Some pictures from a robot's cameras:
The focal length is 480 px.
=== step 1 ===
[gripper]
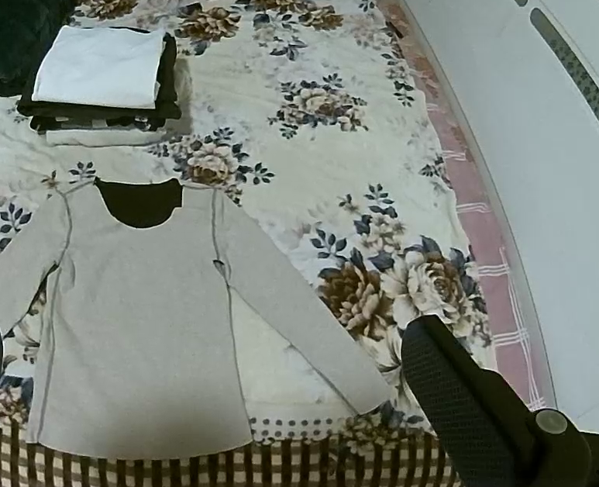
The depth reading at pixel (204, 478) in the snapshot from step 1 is 0.633m.
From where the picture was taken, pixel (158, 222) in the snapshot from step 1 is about 0.811m away.
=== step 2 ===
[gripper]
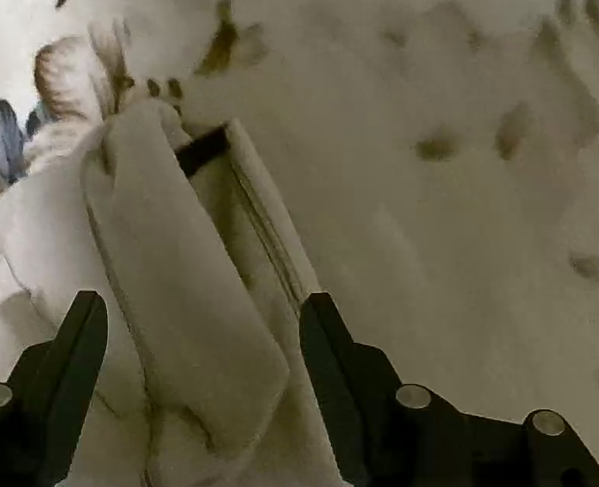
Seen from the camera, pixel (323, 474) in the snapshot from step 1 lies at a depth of 0.674m.
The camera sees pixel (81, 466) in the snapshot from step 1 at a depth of 0.594m.
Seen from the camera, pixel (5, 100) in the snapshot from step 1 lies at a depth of 0.896m.
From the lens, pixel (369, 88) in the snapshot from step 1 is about 1.112m away.
